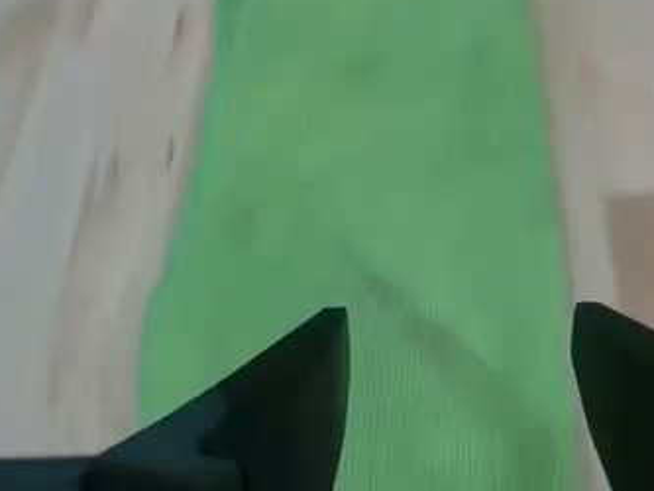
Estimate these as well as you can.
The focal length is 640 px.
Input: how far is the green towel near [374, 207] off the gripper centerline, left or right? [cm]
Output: The left/right gap between the gripper fingers and the green towel near [374, 207] measures 2.0 cm to the left.
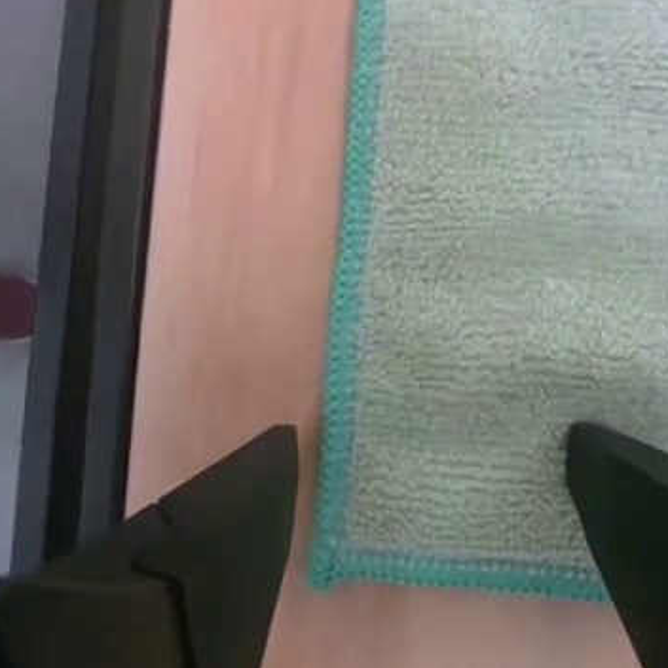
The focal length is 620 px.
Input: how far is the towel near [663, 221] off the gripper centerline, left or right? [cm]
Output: The left/right gap between the gripper fingers and the towel near [663, 221] measures 3.9 cm to the right.
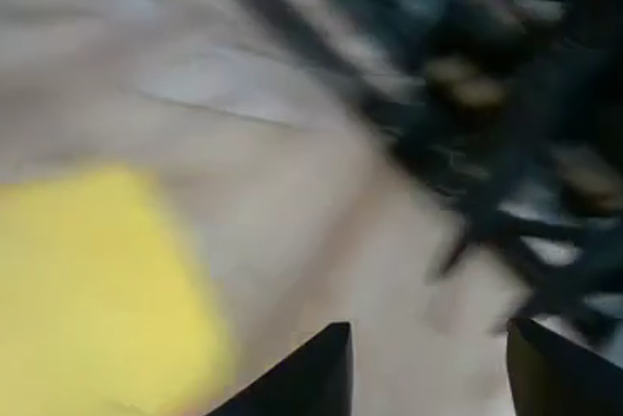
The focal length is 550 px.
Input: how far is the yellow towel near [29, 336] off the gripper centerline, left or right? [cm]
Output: The left/right gap between the gripper fingers and the yellow towel near [29, 336] measures 14.7 cm to the left.
